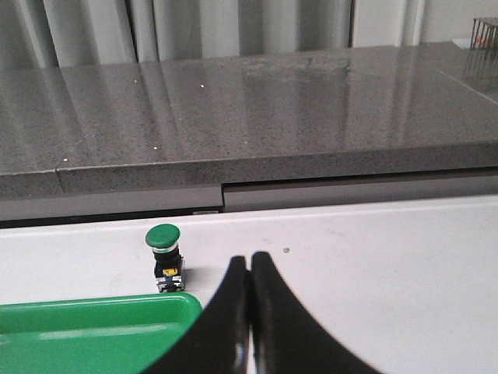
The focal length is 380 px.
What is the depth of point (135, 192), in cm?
57.5
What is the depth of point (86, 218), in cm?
59.7
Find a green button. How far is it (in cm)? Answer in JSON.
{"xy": [164, 256], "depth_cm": 43.1}
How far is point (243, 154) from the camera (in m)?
0.547
